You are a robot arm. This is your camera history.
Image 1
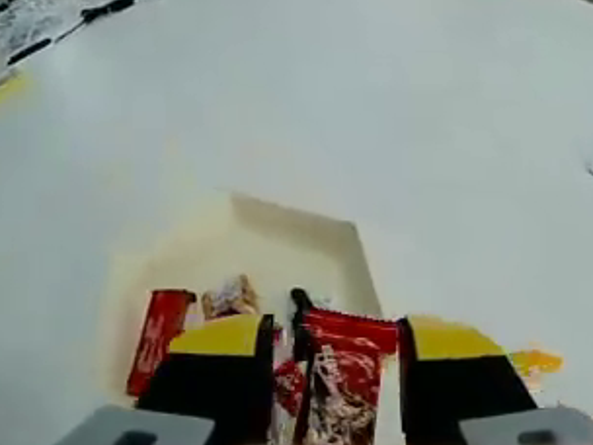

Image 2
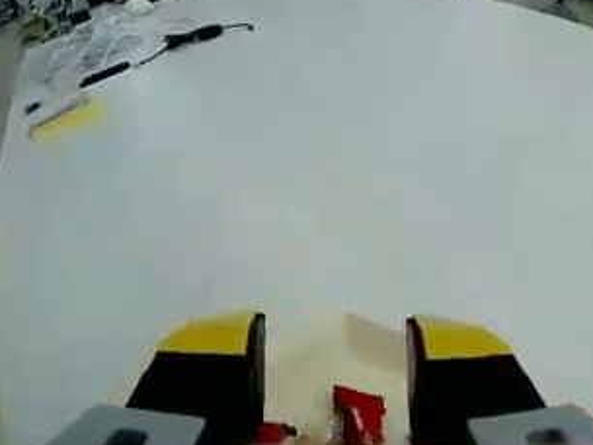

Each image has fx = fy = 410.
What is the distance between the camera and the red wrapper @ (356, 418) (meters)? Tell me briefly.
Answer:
The red wrapper @ (356, 418) is at a depth of 0.243 meters.
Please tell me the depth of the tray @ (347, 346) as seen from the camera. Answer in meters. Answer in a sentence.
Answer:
In this image, the depth of the tray @ (347, 346) is roughly 0.287 meters.
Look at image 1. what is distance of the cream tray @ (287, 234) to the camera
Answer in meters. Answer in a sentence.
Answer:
From the lens, the cream tray @ (287, 234) is about 0.328 meters away.
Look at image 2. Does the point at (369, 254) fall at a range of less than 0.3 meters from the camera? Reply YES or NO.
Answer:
NO.
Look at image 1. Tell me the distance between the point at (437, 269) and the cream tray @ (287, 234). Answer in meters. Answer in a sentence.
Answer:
Measured in 3D, the distance from the point at (437, 269) to the cream tray @ (287, 234) is 0.121 meters.
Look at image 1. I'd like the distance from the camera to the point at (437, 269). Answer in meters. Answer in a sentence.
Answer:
The point at (437, 269) has a depth from the camera of 0.307 meters.
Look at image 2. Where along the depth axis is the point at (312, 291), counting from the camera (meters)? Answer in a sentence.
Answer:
The point at (312, 291) lies at roughly 0.342 meters from the camera.
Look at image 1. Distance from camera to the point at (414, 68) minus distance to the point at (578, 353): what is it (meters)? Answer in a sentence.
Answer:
The camera's distance to the point at (414, 68) is greater than its distance to the point at (578, 353) by 0.265 meters.
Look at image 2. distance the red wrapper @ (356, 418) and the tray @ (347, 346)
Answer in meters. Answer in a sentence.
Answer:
The 3D distance between the red wrapper @ (356, 418) and the tray @ (347, 346) comes to 0.058 meters.
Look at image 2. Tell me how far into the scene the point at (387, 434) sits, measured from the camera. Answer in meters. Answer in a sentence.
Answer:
The estimated depth of the point at (387, 434) from the camera is 0.239 meters.
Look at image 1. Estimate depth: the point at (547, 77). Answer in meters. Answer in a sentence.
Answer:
The point at (547, 77) lies at roughly 0.461 meters from the camera.
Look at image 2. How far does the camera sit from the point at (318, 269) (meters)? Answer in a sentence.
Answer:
The photo places the point at (318, 269) at a depth of 0.357 meters.
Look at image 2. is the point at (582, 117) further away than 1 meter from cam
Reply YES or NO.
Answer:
NO.
